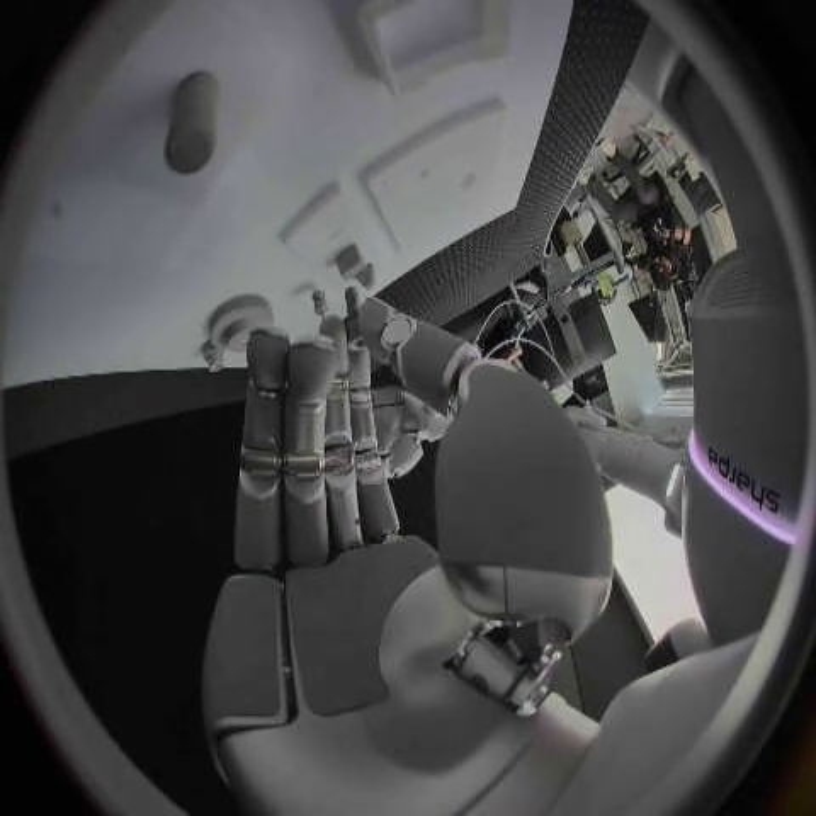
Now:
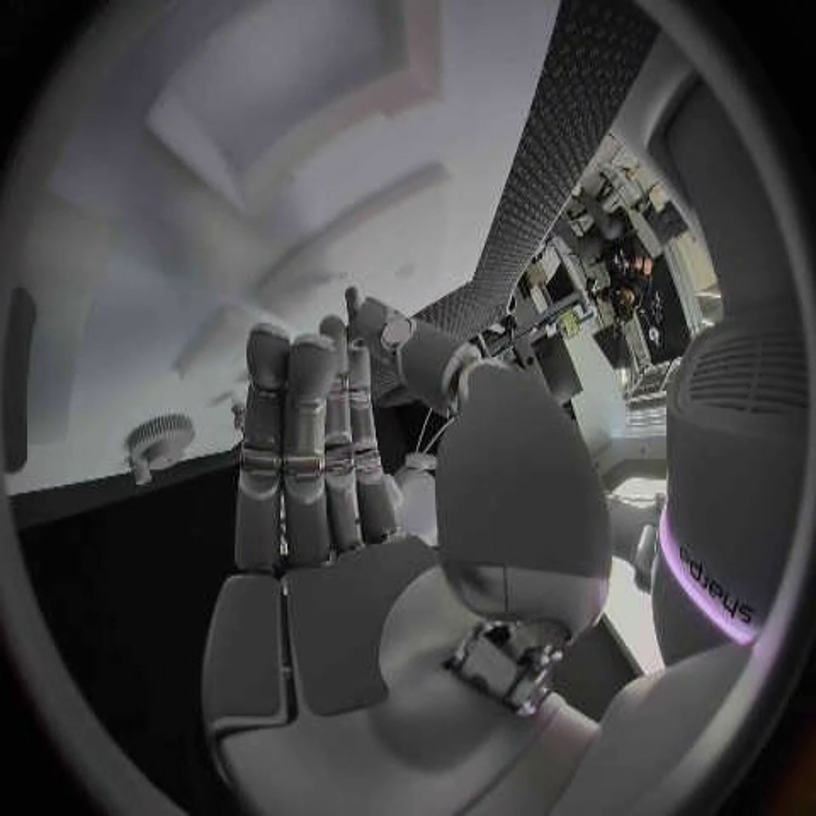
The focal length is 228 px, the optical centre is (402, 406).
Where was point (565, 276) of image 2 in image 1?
[601, 236]
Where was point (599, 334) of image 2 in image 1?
[634, 303]
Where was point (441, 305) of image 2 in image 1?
[488, 230]
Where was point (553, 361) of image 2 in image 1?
[587, 323]
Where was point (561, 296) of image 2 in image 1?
[597, 256]
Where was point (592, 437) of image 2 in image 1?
[625, 407]
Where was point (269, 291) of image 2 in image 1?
[371, 173]
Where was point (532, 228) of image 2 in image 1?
[567, 165]
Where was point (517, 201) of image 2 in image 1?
[553, 136]
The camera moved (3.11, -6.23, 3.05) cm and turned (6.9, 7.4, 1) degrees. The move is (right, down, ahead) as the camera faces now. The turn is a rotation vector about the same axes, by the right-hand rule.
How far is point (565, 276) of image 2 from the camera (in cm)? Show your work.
In image 1: (601, 236)
Lens distortion: too large to triangulate
Estimated depth ~ 101.0 cm
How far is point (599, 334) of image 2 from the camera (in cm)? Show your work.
In image 1: (634, 303)
Lens distortion: too large to triangulate
Estimated depth ~ 216.0 cm
